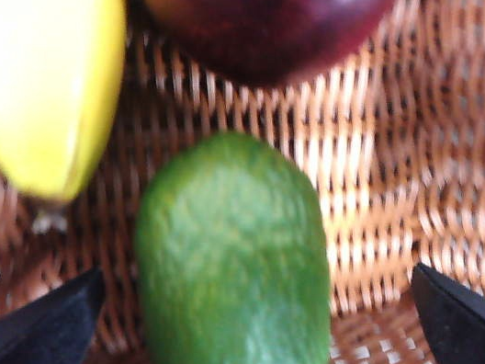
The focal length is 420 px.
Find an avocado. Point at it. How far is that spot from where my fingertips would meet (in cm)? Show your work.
Where the fingertips would meet: at (262, 276), depth ≈ 12.3 cm
Avocado: at (232, 269), depth ≈ 10.0 cm
Forward = object depth − fingertip depth = 10.0 − 12.3 = -2.3 cm
Right of the fingertips ≈ -0.7 cm
Down from the fingertips ≈ -0.7 cm
Straight-line distance = √(forward² + right² + down²) = √((-2.3)² + (-0.7)² + (-0.7)²) = 2.5 cm
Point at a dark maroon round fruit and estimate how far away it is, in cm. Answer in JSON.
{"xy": [266, 6], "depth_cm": 8.8}
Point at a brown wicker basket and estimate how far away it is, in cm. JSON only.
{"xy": [390, 187], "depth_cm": 16.1}
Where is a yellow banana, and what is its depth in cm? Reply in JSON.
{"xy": [42, 66], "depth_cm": 9.9}
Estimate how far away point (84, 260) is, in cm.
14.4
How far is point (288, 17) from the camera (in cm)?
9.0
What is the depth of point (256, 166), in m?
0.108
